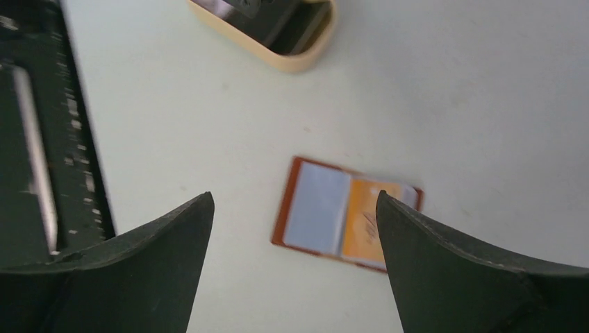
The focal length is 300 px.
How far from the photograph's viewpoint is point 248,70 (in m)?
0.376

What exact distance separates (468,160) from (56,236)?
0.489 metres

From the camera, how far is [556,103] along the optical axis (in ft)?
1.227

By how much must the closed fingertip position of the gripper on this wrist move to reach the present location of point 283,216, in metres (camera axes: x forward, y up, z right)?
(0.183, -0.038, -0.013)

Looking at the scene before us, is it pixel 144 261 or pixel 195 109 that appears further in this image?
pixel 195 109

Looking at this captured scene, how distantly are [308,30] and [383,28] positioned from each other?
11.2cm

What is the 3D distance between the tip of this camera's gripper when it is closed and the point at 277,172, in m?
0.207

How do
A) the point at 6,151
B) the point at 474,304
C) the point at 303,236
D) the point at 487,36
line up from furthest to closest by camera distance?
the point at 487,36 → the point at 6,151 → the point at 303,236 → the point at 474,304

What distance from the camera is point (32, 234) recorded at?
1.100 ft

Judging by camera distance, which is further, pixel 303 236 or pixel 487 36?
pixel 487 36

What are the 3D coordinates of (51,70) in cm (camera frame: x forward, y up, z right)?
(37.2, 12.1, -30.8)

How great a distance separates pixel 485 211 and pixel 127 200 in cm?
42.0

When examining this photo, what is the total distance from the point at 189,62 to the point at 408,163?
0.299 meters

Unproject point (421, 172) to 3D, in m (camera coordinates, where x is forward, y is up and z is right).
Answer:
(0.357, -0.007, 0.149)

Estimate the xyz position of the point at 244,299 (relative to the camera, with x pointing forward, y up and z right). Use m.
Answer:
(0.332, -0.148, -0.058)

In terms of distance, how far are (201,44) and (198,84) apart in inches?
2.21

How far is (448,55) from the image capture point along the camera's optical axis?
38.3 centimetres

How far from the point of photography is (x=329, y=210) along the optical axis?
1.091ft

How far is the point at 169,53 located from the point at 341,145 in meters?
0.246

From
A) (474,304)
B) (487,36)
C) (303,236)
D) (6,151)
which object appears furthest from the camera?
(487,36)

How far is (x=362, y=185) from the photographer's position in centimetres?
33.5

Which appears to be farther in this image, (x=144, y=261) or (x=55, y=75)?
(x=55, y=75)

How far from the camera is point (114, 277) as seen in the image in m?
0.068

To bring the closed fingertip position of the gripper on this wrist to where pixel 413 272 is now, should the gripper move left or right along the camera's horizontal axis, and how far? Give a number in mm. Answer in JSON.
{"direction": "right", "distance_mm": 42}

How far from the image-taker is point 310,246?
0.325 m

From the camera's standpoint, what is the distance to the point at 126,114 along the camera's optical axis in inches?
14.40

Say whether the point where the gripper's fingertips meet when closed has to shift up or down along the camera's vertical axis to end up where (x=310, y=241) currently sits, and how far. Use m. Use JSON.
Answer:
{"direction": "down", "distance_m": 0.064}
